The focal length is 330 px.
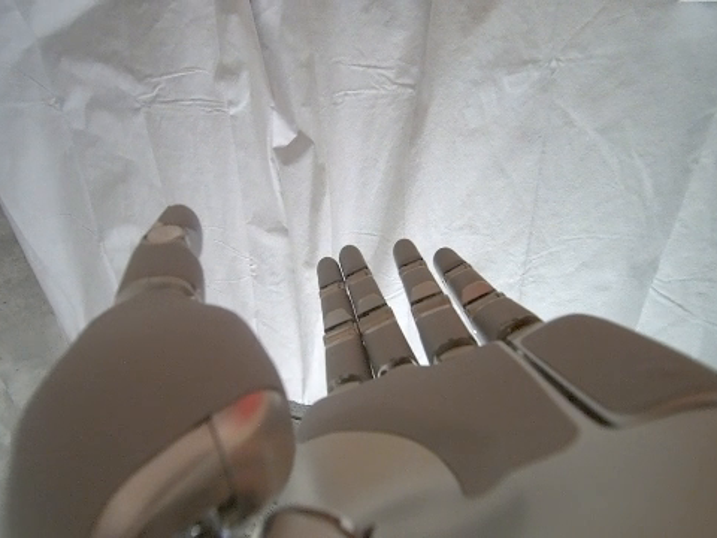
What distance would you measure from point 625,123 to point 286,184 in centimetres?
54.9

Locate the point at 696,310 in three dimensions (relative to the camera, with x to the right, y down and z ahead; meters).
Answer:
(0.591, 0.068, 0.649)

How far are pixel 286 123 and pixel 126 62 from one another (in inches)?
12.90

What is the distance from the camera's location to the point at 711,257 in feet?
1.999

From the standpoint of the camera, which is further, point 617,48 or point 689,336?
point 689,336

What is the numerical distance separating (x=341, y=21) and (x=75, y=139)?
0.624 metres

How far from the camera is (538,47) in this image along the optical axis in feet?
1.704

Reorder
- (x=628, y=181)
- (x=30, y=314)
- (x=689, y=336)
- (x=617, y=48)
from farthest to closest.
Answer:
1. (x=30, y=314)
2. (x=689, y=336)
3. (x=628, y=181)
4. (x=617, y=48)

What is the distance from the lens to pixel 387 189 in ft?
2.099

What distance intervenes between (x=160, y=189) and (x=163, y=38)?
0.274 metres

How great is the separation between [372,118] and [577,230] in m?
0.400

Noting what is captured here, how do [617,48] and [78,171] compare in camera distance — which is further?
[78,171]

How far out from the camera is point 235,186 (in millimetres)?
694

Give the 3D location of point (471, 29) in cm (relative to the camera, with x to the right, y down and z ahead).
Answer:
(16.1, -32.4, 51.8)

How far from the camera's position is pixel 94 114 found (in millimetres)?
654

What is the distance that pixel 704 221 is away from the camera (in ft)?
1.930

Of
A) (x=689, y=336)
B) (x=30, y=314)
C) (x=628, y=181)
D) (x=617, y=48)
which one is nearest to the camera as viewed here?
(x=617, y=48)

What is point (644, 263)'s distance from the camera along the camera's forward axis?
0.628 meters

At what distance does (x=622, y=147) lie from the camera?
55.9cm

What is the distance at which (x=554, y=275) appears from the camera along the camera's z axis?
2.169 feet

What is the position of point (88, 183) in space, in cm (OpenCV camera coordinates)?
(-64.1, -18.7, 73.2)

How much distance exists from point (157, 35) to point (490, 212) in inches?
26.54

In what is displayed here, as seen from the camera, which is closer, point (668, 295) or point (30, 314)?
point (668, 295)
